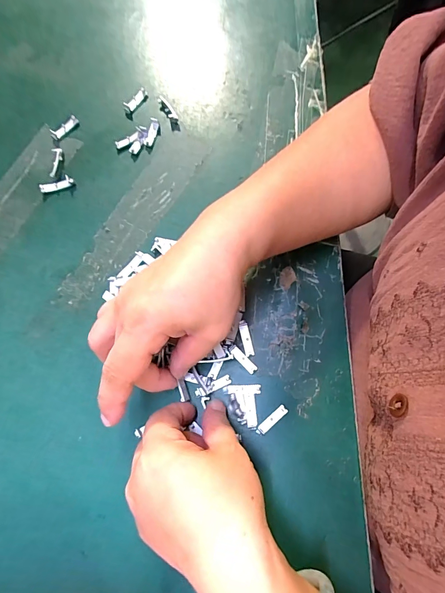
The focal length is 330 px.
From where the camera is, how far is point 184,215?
1.043ft

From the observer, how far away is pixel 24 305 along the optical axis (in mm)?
303

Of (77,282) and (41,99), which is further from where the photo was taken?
(41,99)

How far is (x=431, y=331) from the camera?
15.9cm

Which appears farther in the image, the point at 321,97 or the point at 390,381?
the point at 321,97

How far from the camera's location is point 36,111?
1.235ft

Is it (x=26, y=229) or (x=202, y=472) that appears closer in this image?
(x=202, y=472)

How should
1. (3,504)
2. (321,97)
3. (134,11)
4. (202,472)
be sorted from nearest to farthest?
(202,472) < (3,504) < (321,97) < (134,11)

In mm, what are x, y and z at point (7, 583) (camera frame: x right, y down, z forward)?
(-148, 203, 225)

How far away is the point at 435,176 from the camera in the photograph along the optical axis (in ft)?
0.655

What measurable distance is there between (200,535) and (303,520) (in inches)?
3.96

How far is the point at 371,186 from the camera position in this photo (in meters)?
0.249

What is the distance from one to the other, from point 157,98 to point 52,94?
0.338 feet

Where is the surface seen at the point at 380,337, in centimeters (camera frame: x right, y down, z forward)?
(10.3, 2.7, 19.7)

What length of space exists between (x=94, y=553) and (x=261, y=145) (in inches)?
14.56

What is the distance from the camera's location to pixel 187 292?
19.9cm

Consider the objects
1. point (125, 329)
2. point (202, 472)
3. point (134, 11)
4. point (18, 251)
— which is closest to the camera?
point (202, 472)

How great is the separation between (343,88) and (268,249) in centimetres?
154.5

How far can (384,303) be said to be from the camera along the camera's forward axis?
0.201 m

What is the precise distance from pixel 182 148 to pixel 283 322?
0.646 feet

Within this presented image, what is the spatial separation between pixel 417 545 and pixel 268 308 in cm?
18.9

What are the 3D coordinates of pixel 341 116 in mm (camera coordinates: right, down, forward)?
(94, -133, 263)

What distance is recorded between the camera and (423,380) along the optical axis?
15.2 centimetres
